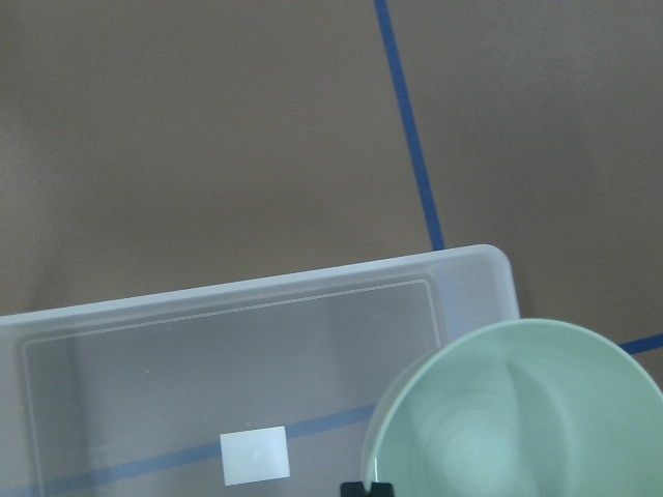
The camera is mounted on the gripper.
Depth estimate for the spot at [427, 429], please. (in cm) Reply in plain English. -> The depth of the spot at [427, 429] is 22.5 centimetres.
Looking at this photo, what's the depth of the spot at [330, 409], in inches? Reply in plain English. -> The spot at [330, 409] appears at a camera distance of 13.5 inches.
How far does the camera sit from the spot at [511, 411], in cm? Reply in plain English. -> Relative to the camera, the spot at [511, 411] sits at a depth of 22.8 centimetres.
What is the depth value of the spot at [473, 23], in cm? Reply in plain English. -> Seen from the camera, the spot at [473, 23] lies at a depth of 38.1 centimetres.
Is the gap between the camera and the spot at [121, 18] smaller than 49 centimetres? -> Yes.
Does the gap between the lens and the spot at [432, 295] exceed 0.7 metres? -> No.
